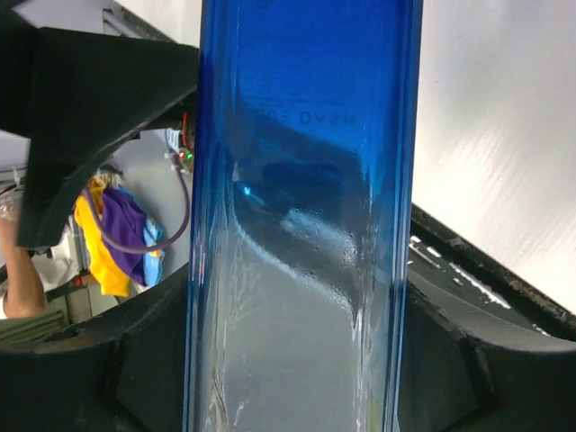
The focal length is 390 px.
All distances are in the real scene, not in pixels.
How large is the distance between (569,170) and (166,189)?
0.57 meters

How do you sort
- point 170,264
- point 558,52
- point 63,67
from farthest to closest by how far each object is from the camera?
1. point 170,264
2. point 558,52
3. point 63,67

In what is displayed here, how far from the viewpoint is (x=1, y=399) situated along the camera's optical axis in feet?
0.16

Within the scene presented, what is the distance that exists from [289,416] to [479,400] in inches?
2.12

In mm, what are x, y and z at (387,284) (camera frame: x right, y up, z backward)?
(26, -18, -101)

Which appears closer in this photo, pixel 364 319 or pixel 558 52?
pixel 364 319

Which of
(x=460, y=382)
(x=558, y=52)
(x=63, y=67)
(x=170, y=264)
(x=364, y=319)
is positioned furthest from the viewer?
(x=170, y=264)

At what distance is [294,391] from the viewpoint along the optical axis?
10.1 cm

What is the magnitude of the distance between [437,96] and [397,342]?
0.670 feet

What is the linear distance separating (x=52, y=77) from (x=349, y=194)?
155mm

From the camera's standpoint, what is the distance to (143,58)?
0.18 m

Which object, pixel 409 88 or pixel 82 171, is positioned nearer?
pixel 409 88

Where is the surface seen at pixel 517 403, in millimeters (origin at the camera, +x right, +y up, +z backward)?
(34, -28, -56)

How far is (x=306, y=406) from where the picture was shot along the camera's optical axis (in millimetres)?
101

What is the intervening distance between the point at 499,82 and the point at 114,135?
0.21 meters

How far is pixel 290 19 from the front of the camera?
99 mm

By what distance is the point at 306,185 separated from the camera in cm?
10.1

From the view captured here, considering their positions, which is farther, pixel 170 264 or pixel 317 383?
pixel 170 264

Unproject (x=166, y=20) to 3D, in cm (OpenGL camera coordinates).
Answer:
(-16.1, 26.1, -52.1)

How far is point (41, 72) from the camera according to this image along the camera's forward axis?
0.584 ft

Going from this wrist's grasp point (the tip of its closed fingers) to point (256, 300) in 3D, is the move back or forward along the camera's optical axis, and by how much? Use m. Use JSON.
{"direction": "back", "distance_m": 0.050}

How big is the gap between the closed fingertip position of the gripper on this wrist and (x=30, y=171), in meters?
0.13

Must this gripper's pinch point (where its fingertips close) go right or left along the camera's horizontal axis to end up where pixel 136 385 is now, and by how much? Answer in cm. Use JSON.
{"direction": "left", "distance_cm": 3.3}

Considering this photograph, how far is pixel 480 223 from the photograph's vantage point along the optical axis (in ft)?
0.83

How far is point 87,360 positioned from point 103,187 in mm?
862

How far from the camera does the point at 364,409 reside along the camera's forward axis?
0.10 metres

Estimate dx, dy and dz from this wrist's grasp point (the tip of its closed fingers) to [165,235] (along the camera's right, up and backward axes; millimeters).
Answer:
(-221, -17, -550)
